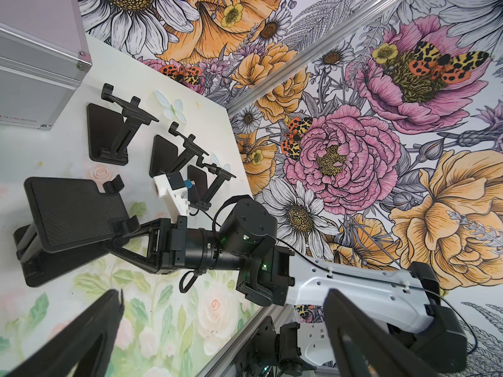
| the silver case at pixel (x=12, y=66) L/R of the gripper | left |
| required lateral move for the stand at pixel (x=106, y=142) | left |
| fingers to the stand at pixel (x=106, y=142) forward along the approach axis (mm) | 341 |
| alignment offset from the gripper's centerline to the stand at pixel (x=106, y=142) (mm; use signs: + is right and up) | -231, -33 |
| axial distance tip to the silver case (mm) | 198 |
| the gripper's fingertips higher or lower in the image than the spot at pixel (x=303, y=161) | lower |
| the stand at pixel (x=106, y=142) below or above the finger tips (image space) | above |
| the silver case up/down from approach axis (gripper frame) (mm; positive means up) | 90 |
